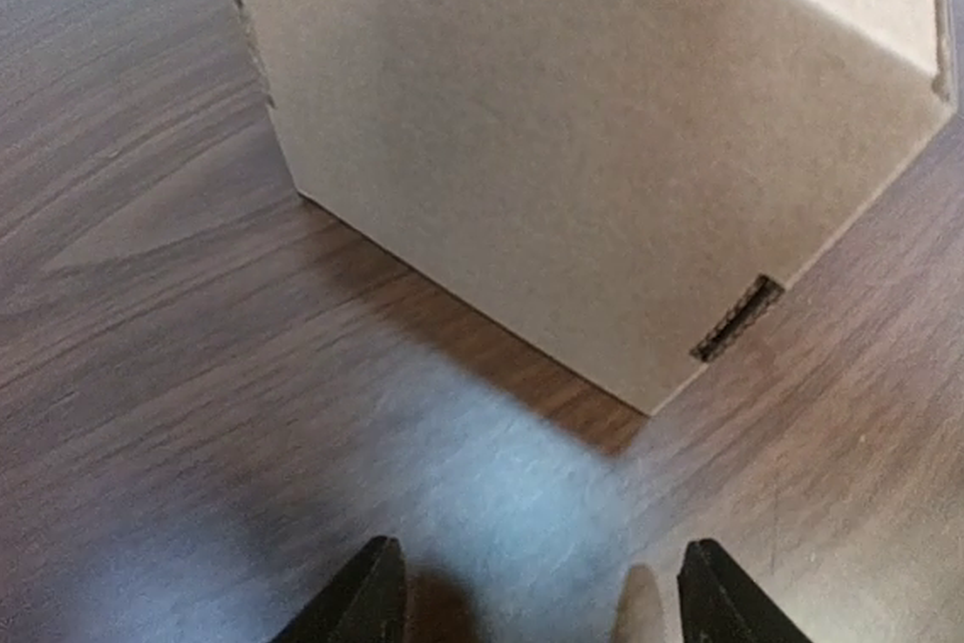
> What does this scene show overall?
A plain brown cardboard box sits on a dark wood-grain surface, with part of it cut off by the top of the view. Two dark gripper fingertips reach in from the bottom edge. Pale, bluish light reflects off the surface between them and the box.
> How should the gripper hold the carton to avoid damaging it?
Grip it gently, without crushing the sides
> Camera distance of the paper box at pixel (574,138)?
About 7 cm
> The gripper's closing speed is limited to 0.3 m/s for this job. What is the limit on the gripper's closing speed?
The gripper's closing speed is limited to 0.3 m/s.
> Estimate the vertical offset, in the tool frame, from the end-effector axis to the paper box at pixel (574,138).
7 cm up
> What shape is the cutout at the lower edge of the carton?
A narrow rectangular slot
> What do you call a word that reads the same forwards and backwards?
A palindrome
